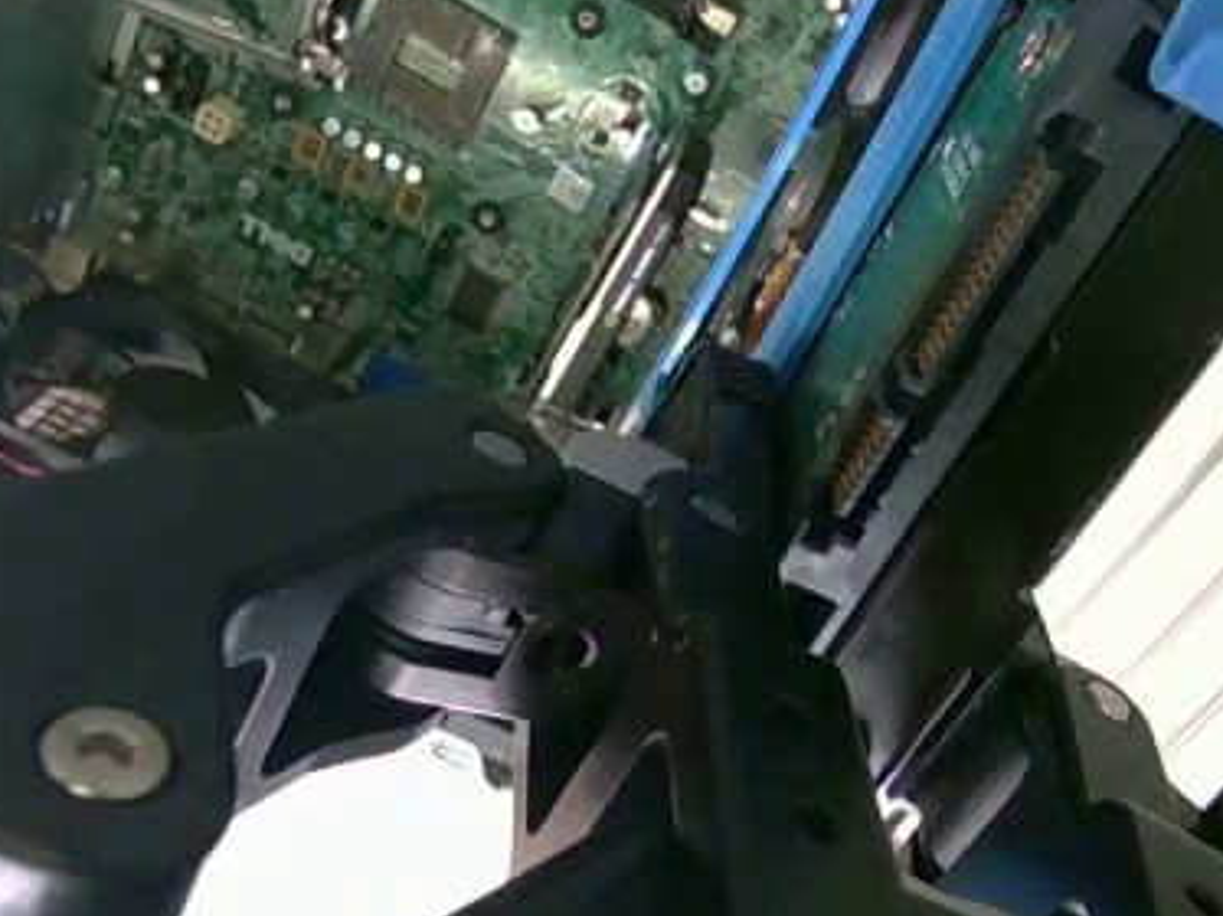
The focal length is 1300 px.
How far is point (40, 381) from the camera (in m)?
0.360
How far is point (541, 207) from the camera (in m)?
0.439
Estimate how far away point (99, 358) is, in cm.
38.1
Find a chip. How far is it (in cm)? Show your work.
Pixel: (430, 57)
Endpoints: (372, 27), (492, 94)
Span in pixels = sqrt((492 - 372)^2 + (94 - 27)^2) = 137 px
Physical span: about 4.2 cm
Distance from the camera = focal length * physical span / span in pixels = 1300 * 4.2 / 137 = 39.9 cm
